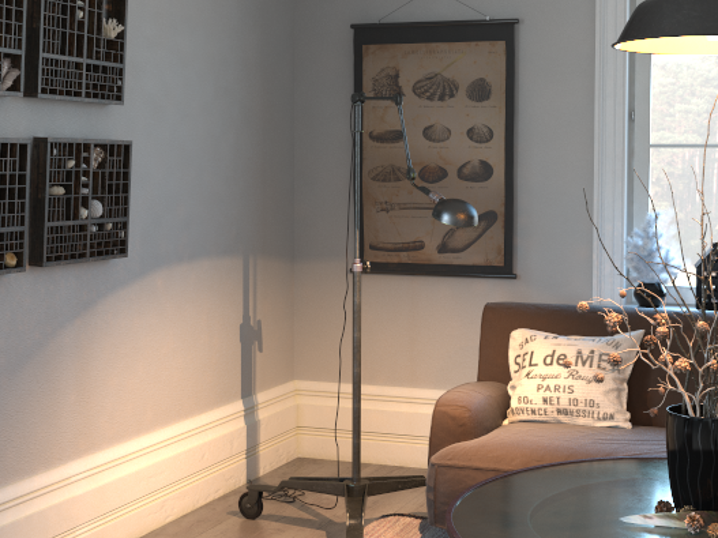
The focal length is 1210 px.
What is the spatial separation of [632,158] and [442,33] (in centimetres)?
101

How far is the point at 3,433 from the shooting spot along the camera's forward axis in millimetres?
3902

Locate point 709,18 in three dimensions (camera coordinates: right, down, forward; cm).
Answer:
(79, -57, 267)

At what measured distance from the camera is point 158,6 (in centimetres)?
459

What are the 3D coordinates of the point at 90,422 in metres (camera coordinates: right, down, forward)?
(-0.92, 0.53, 4.32)

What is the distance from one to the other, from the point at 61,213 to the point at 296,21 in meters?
1.99

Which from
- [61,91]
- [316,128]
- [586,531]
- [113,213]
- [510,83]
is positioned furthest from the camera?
[316,128]

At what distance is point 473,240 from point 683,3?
2.66 metres

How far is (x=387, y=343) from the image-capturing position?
5566 mm

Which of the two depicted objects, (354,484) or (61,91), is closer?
(61,91)

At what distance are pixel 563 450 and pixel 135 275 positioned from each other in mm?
1689

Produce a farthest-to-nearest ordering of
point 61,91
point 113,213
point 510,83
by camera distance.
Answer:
point 510,83 → point 113,213 → point 61,91

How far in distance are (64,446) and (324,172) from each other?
1.96 metres

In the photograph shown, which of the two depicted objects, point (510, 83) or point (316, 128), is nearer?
point (510, 83)

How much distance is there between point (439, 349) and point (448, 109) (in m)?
1.08

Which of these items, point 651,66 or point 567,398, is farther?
point 651,66

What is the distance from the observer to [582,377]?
4.35m

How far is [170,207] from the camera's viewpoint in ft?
15.5

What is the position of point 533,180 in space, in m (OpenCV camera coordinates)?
(0.76, -0.39, 5.24)

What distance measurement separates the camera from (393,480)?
4.61 meters

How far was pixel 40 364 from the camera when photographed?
4.05 metres

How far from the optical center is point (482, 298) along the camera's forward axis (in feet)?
17.6

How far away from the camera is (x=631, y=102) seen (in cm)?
510
